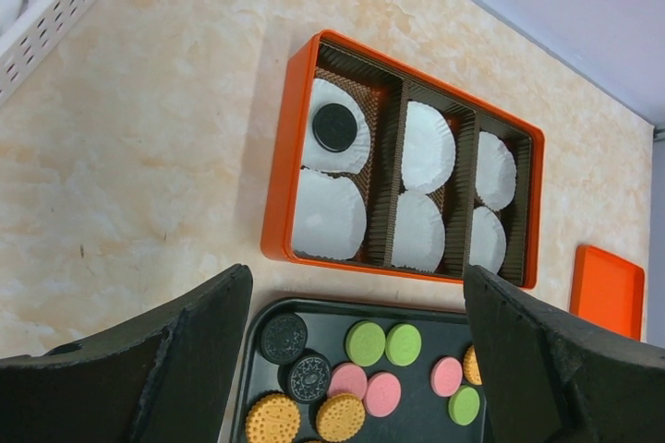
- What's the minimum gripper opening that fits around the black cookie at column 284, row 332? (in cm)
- 4.4 centimeters.
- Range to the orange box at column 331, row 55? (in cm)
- 36.9 centimeters.
